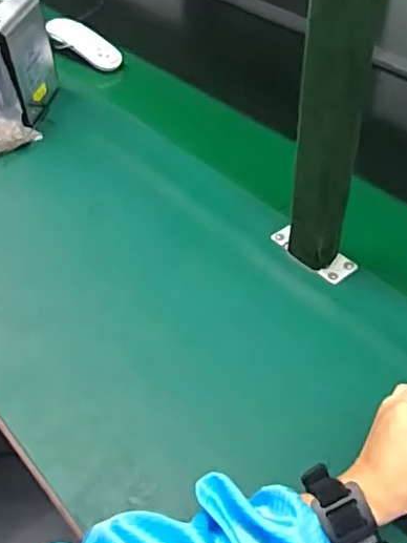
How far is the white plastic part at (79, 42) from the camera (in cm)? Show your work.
Edge pixels: (46, 23), (122, 65)
Physical size ~ 15.0 cm
Apparent size = sqrt((122 - 46)**2 + (65 - 23)**2) = 87 px
Focal length ~ 600 px
Depth = focal length * physical size / apparent size = 600 * 15.0 / 87 = 103.4 cm
